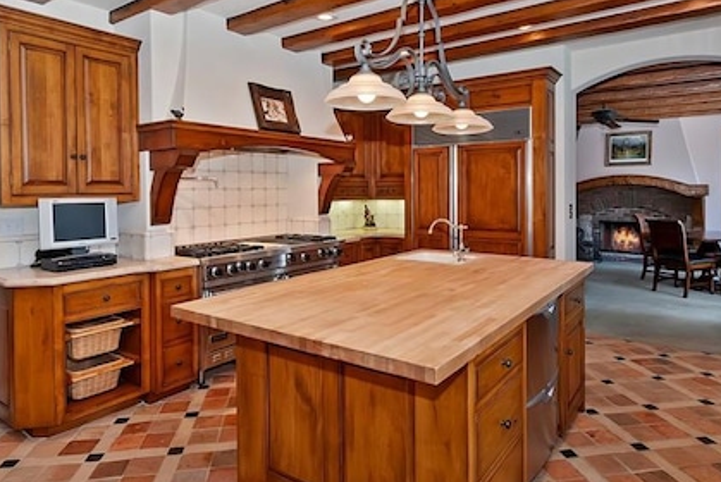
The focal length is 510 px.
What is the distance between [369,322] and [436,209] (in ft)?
10.5

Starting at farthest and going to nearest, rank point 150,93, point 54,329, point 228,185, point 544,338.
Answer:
point 228,185
point 150,93
point 54,329
point 544,338

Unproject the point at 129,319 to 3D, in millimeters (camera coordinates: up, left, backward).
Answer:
(-480, 1451, -3296)

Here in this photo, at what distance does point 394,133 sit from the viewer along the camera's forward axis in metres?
5.29

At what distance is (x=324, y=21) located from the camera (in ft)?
12.4

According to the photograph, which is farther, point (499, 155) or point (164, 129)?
point (499, 155)

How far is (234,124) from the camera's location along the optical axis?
3774mm

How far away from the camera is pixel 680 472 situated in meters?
2.46

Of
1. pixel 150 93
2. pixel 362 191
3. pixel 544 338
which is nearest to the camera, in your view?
pixel 544 338

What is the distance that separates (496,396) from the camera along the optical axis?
182 cm

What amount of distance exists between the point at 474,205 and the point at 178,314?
3239 millimetres

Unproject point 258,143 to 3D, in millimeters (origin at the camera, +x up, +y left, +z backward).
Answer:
(734, 754, -3752)

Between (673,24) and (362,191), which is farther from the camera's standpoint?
(362,191)

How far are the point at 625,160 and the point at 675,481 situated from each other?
7.72 metres

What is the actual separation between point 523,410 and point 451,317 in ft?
1.87

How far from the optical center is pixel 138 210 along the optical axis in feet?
11.6

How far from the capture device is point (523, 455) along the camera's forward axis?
2098 mm

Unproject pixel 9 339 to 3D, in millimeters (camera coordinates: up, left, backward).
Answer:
(-522, 1897, -2851)

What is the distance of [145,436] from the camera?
2924 mm

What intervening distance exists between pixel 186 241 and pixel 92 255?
84 cm

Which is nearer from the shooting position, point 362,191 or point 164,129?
point 164,129

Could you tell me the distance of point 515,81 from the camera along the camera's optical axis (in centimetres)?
429

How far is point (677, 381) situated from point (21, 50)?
183 inches
